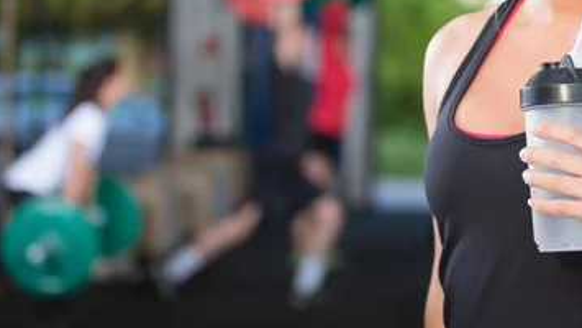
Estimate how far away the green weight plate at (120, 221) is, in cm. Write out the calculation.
Endpoints: (108, 176), (117, 254)
True size ≈ 30.9 cm
Size in the image = sqrt((117 - 108)^2 + (254 - 176)^2) = 79 px
Focal length ≈ 1410 px
Distance from the camera = focal length * true size / size in the image = 1410 * 30.9 / 79 = 551.5 cm
